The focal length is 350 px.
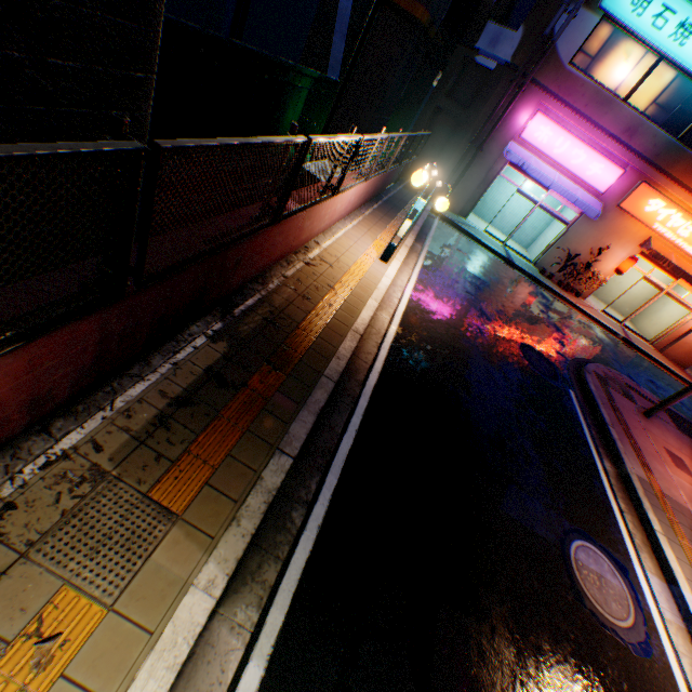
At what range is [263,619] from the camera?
2.82 metres

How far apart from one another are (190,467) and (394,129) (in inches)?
2162

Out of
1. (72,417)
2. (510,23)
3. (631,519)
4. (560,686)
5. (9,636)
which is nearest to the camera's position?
(9,636)

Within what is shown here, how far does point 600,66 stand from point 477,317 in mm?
12946

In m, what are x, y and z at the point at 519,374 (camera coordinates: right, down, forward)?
(4.24, 0.70, 8.46)

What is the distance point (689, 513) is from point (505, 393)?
447cm

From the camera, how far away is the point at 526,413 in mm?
7270

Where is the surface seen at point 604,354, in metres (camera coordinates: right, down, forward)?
(10.19, 0.32, 13.61)

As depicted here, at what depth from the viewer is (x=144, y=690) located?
212 cm

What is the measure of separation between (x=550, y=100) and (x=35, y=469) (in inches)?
767

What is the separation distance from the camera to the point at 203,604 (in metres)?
2.53

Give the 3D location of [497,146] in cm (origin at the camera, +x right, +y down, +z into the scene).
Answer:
(688, -903, 1566)

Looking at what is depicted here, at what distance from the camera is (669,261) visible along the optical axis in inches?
613

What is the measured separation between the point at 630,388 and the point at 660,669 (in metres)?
9.15

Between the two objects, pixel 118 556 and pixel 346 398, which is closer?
pixel 118 556

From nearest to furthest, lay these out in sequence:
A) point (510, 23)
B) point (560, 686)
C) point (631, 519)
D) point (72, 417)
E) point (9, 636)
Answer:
point (9, 636) → point (72, 417) → point (560, 686) → point (631, 519) → point (510, 23)

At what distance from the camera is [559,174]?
51.3 ft

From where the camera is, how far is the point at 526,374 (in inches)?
340

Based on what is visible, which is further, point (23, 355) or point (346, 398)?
point (346, 398)

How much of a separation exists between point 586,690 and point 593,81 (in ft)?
62.0

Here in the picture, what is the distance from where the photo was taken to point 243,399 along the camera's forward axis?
3.92 m

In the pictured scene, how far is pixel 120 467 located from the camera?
2.88 m

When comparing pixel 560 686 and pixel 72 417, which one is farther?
pixel 560 686
